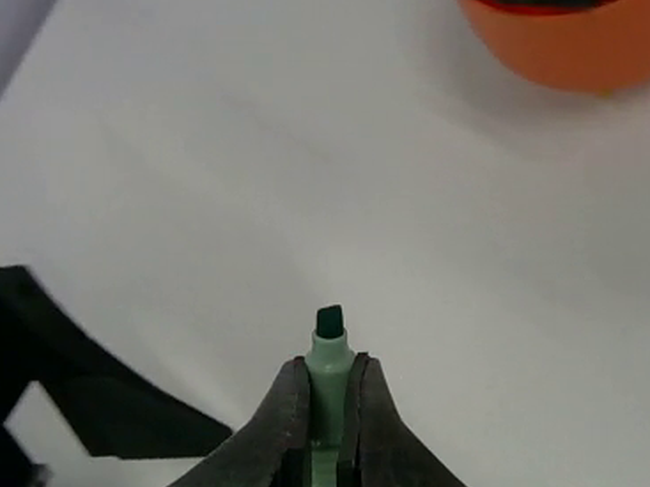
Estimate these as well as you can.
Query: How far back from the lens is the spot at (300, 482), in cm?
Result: around 8.3 centimeters
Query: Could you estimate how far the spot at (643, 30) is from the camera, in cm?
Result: around 30.7 centimeters
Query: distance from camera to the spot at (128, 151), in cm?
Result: around 55.8 centimeters
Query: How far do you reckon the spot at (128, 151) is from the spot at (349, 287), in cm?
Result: around 23.7 centimeters
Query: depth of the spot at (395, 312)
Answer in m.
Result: around 0.401 meters
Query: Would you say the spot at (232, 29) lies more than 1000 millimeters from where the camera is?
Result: no
